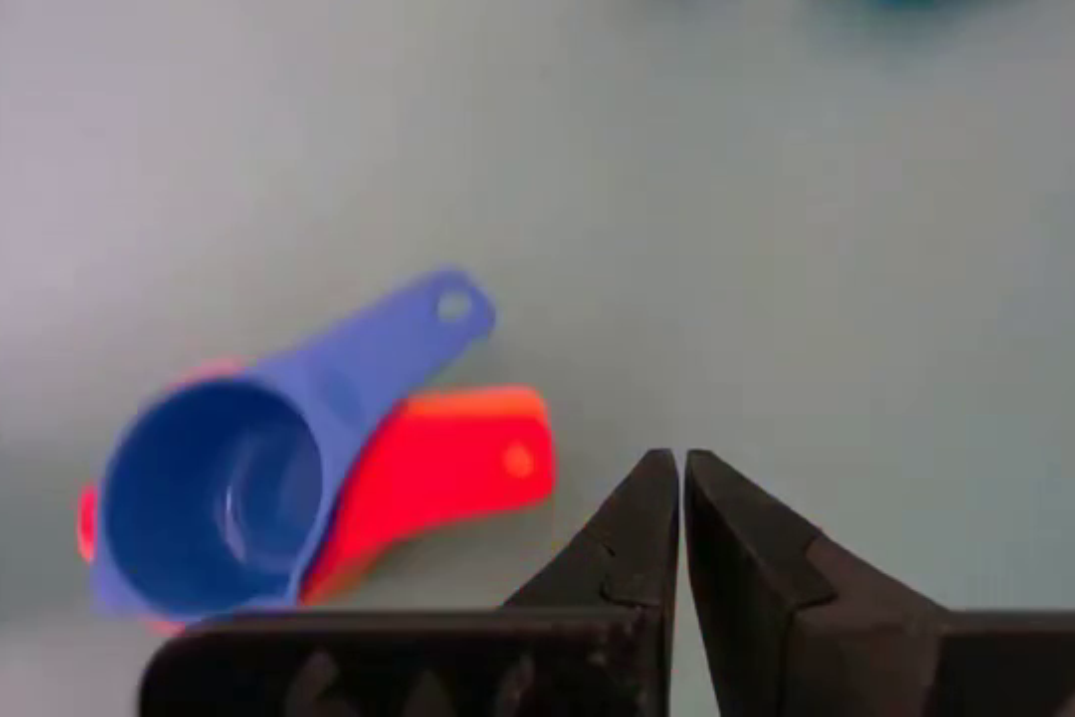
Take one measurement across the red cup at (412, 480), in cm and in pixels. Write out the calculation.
Actual size ~ 3.6 cm
Endpoints: (384, 418), (434, 527)
Size in the image = sqrt((434 - 384)**2 + (527 - 418)**2) = 120 px
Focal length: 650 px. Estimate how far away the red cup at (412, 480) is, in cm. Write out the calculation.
Depth = focal length * actual size / size in the image = 650 * 3.6 / 120 = 19.5 cm
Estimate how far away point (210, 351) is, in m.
0.26
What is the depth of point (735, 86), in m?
0.26
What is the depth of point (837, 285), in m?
0.24
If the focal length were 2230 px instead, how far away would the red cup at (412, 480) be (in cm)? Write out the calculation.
Depth = focal length * actual size / size in the image = 2230 * 3.6 / 120 = 66.9 cm
